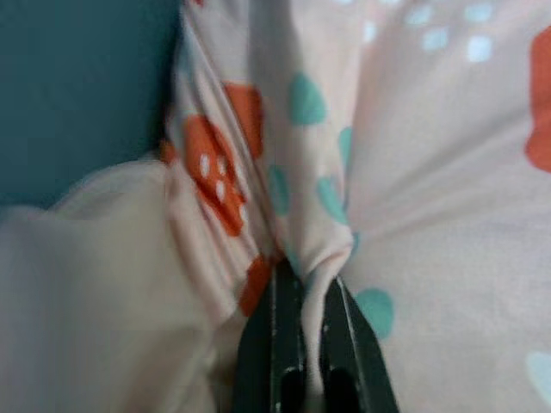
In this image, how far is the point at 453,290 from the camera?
90mm

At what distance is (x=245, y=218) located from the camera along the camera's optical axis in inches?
3.95

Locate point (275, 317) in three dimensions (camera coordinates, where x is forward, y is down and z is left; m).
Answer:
(0.079, 0.025, 0.000)

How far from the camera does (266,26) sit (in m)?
0.10

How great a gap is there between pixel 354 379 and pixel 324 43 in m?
0.08

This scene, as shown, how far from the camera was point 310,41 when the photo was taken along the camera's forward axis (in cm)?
9.4

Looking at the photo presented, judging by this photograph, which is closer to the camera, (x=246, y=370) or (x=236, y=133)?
(x=246, y=370)

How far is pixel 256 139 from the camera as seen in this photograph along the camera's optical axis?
0.340 feet

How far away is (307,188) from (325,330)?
0.04 metres

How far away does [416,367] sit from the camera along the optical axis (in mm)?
81

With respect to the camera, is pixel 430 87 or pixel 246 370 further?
pixel 430 87

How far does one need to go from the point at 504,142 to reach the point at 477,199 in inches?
0.76

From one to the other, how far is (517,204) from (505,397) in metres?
0.05

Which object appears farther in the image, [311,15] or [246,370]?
[311,15]

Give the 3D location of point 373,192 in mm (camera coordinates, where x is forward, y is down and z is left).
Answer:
(99, -4, -28)

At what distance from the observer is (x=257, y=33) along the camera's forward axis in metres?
0.10

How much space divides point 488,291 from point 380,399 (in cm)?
4.5

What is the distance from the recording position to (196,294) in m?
0.09

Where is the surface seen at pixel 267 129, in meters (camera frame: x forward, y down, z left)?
(0.101, -0.022, 0.003)

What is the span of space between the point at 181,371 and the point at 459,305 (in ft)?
0.23

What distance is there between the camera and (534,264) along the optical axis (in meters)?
0.09
